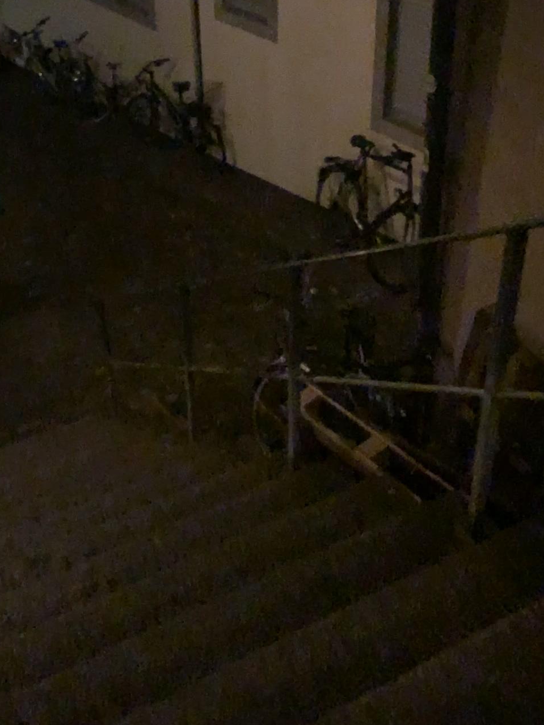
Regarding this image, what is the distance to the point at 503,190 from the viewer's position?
3876 mm

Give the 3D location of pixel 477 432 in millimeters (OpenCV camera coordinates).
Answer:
(500, 171, 2215)

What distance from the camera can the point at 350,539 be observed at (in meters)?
2.52

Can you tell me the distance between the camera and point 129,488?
12.5 feet

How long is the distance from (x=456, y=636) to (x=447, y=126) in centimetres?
248

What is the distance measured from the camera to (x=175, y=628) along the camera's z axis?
227 centimetres

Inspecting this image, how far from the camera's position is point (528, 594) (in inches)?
80.7

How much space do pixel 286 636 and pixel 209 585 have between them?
51 cm

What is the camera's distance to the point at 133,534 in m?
3.15

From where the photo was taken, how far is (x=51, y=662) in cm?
237

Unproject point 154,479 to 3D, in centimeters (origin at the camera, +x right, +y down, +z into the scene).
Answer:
(-49, 49, 383)

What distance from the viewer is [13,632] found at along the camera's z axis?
2.61 metres

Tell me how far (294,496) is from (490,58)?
197cm

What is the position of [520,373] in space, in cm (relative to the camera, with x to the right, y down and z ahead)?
(111, 5, 406)

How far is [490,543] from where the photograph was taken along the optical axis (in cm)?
223
